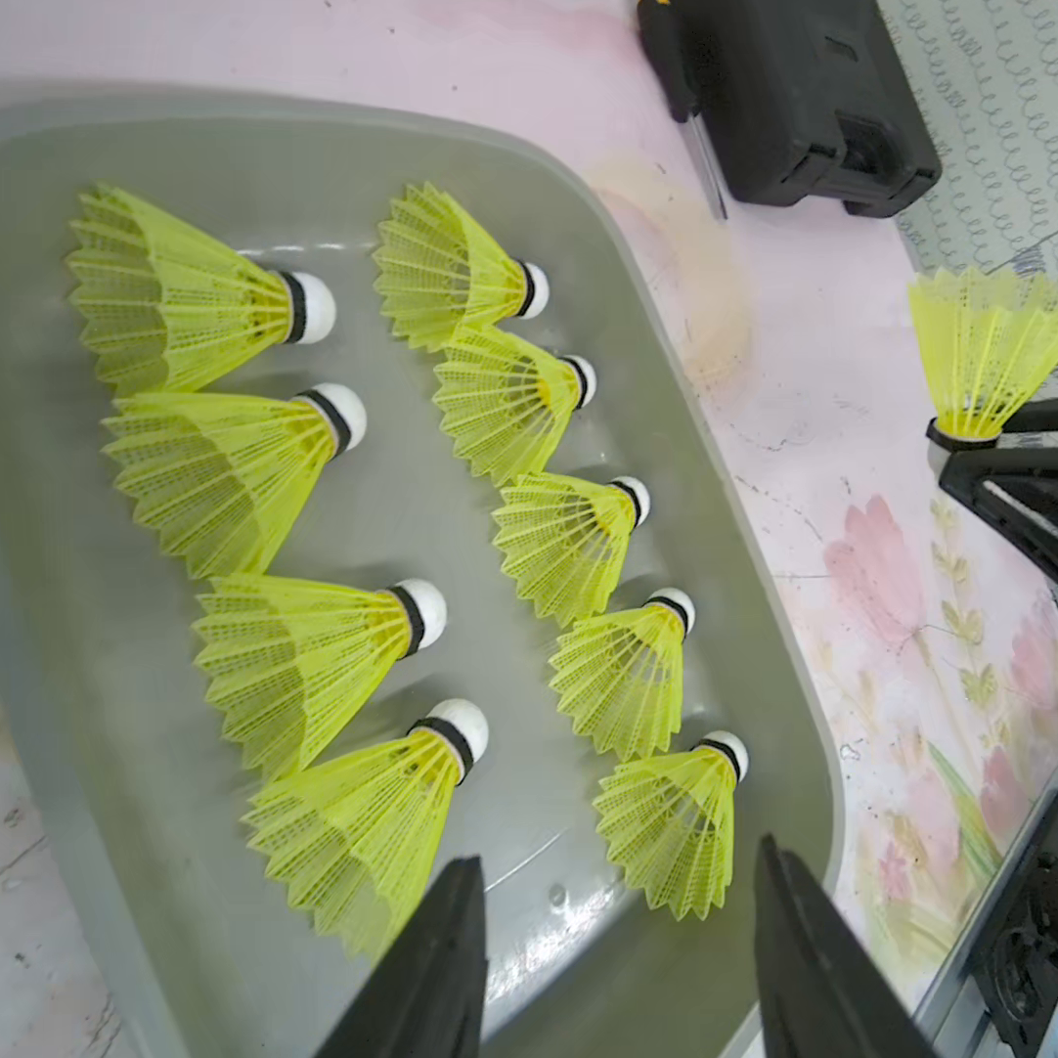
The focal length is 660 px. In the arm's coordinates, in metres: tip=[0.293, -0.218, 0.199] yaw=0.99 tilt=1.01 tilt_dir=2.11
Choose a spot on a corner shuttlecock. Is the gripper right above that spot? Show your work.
Corner shuttlecock: pixel (684, 849)
Going straight down, the gripper lands at: (381, 858)
Gap right in the image ≈ 0.148 m
Gap up in the image ≈ -0.002 m
Image right, in the arm's axes = (cos(yaw), sin(yaw)) = (cos(0.99), sin(0.99)) = (0.549, 0.836)
Image up, in the arm's axes = (-sin(yaw), cos(yaw)) = (-0.836, 0.549)
Move = gap right × image right + gap up × image up = 0.148 × (0.549, 0.836) + (-0.002) × (-0.836, 0.549) = (0.083, 0.123) m
Goal = tip + move = (0.293, -0.218) + (0.083, 0.123) = (0.376, -0.095) m
Distance to move = √(0.083² + 0.123²) = 0.148 m
Lined up (within 0.02 m)? 0.148 ≥ 0.02, so no
